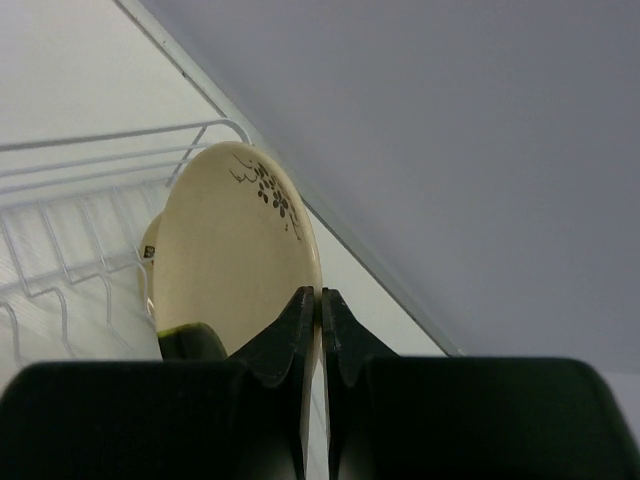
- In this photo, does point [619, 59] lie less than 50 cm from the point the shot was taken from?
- Yes
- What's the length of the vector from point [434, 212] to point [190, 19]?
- Approximately 35.7 cm
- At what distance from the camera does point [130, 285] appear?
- Approximately 37.3 cm
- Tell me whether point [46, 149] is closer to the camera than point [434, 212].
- Yes
